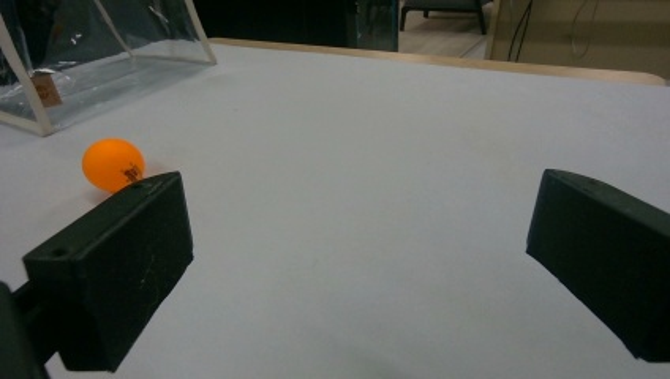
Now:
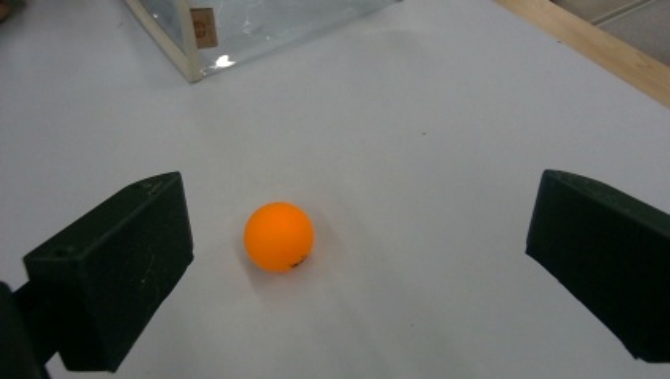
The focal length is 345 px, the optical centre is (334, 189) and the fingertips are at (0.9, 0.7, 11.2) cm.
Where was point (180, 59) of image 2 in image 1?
[26, 123]
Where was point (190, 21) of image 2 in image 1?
[32, 87]
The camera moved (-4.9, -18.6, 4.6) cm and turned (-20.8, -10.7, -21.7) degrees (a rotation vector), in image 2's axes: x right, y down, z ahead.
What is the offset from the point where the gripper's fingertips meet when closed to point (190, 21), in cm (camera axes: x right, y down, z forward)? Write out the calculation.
In image 1: (32, 87)
Lens distortion: small
Without the rotation = (32, 87) rotated by (20.8, 10.7, 21.7) degrees = (159, -158)
Parallax in y = -158 - 21 = -179 px
Pixels from centre = -158 - 189 = -347 px
Depth = (focal length * move down - pixels from centre * move ahead) / parallax = (345 * (-18.6) - (-347) * 4.6) / (-179) = (-6417 - (-1596.2)) / (-179) = -4820.8 / (-179) = 26.9 cm
Right of the camera = (x - centre x) * depth / focal length = (190 - 334) * 26.9 / 345 = -11.2 cm
Down from the camera = (y - centre y) * depth / focal length = (21 - 189) * 26.9 / 345 = -13.1 cm
From the fingertips = (right, down, depth) - fingertips = (-11.2, -13.1, 26.9) - (0.9, 0.7, 11.2) = (-12.1, -13.8, 15.7) cm
Between the fingers? no
